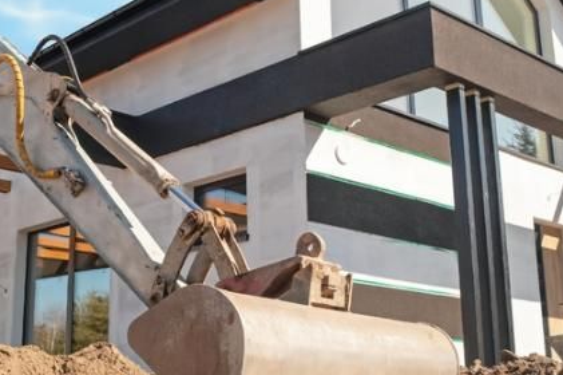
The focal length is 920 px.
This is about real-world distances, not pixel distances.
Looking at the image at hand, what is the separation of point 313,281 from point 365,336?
1.24 ft

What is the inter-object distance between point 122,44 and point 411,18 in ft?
14.7

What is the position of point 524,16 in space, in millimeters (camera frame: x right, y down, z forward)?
(3982, -2818, 15576)

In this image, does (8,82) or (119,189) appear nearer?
(8,82)

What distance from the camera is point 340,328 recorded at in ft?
14.1

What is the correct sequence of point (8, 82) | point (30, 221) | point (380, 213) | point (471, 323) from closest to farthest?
point (8, 82) < point (471, 323) < point (380, 213) < point (30, 221)

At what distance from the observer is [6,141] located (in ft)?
17.0

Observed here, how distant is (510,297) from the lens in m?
9.74

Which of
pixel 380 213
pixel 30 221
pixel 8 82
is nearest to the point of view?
pixel 8 82

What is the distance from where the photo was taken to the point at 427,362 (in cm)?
477

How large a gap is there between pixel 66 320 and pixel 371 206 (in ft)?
15.4

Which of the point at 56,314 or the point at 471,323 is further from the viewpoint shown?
the point at 56,314

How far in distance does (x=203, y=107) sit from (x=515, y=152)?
4.82 meters

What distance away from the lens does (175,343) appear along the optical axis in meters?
3.90

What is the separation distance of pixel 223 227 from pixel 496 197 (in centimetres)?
627

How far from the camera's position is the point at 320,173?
10582 millimetres

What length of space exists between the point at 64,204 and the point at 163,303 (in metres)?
1.10

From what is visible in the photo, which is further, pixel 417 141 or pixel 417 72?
pixel 417 141

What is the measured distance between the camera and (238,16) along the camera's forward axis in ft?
38.5

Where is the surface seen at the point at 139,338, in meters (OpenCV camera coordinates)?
(-0.63, 0.66, 4.04)

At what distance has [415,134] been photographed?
1213 centimetres

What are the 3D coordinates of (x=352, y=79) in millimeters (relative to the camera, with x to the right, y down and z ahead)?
(753, -1158, 9973)

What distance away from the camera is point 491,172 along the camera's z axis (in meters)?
10.2
